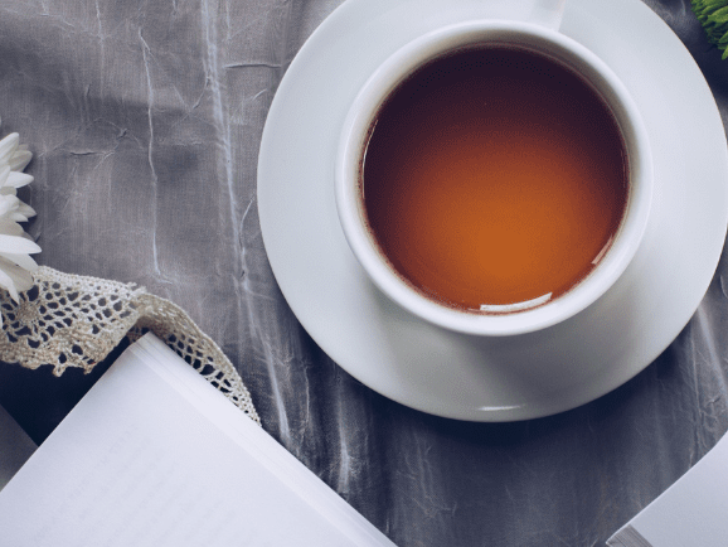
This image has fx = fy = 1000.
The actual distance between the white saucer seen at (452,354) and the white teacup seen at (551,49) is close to 104 millimetres.
